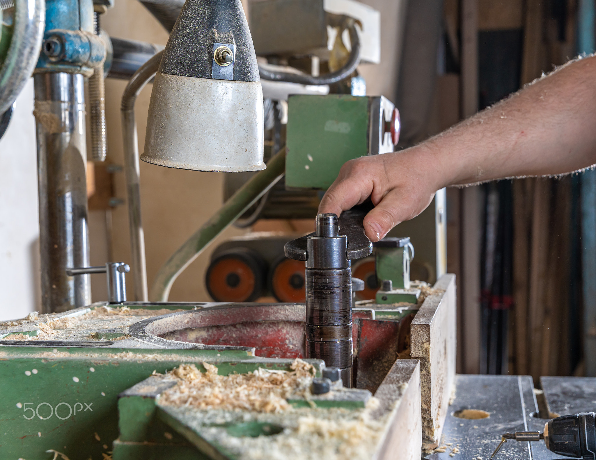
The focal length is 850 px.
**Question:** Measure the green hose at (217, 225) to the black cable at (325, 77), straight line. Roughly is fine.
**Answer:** 0.3 metres

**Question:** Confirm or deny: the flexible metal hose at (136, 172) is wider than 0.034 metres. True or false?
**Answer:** false

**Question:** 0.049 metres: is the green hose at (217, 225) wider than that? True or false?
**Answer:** false

